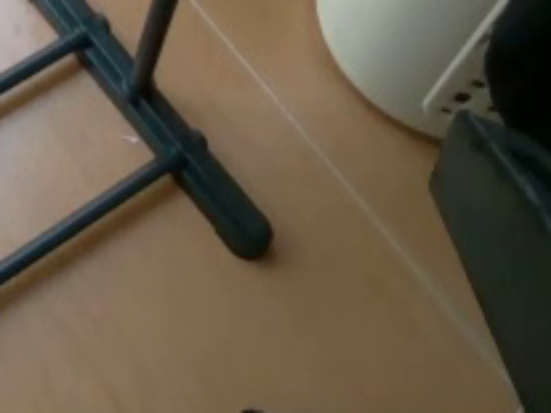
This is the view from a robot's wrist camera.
what depth is the surface at [200, 355] at
(in cm) A rough figure will do.
83 cm
Please report the distance between the lens and the surface at [326, 225]. (in cm) A rough figure will do.
92 cm
If I drew a straight line from the surface at [67, 81] to the surface at [395, 57], how long would it be (cm)? A rough figure will do.
33 cm
Estimate the camera's range to the surface at [67, 81]. (in cm) A rough figure will do.
90 cm
